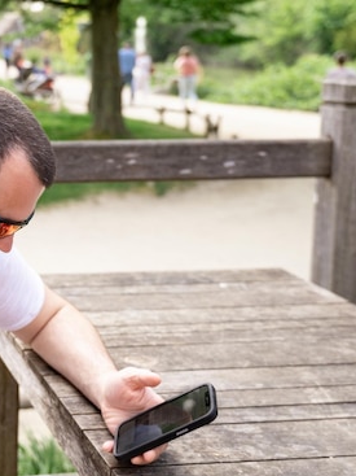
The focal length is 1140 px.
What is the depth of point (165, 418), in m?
1.90
